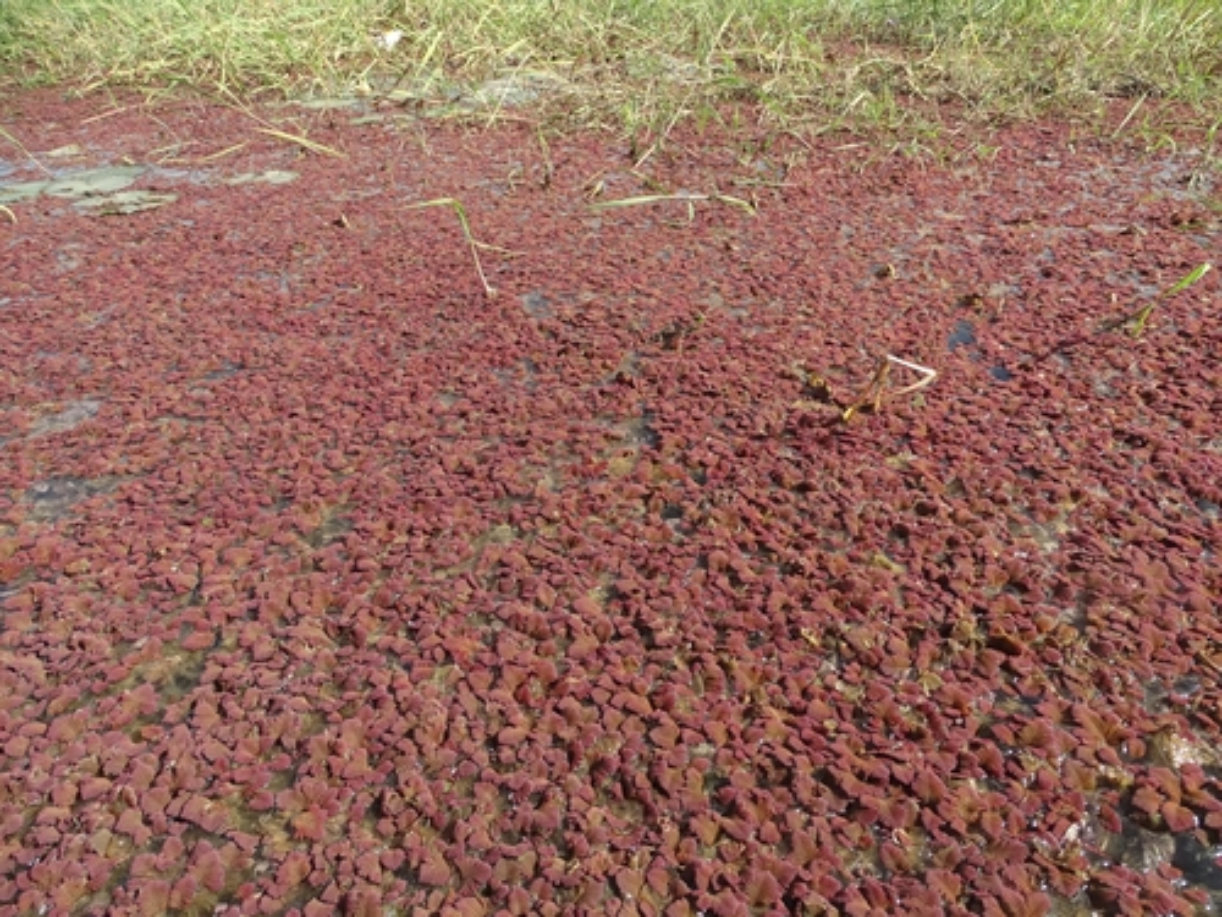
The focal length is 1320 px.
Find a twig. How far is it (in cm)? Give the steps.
Pixel: (881, 385)
Opposite edges: (841, 412), (927, 368)
Size in the image = √((927 - 841)² + (412 - 368)²) = 97 px
Physical size ≈ 12.4 cm
Depth = focal length · physical size / size in the image = 1320 · 12.4 / 97 = 168.7 cm
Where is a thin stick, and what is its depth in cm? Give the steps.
Pixel: (673, 196)
Opposite edges: (590, 204), (753, 206)
Size in the image = √((753 - 590)² + (206 - 204)²) = 163 px
Physical size ≈ 28.3 cm
Depth = focal length · physical size / size in the image = 1320 · 28.3 / 163 = 229.2 cm
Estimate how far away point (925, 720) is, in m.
1.34
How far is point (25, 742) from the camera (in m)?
1.33
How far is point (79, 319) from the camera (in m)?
1.97
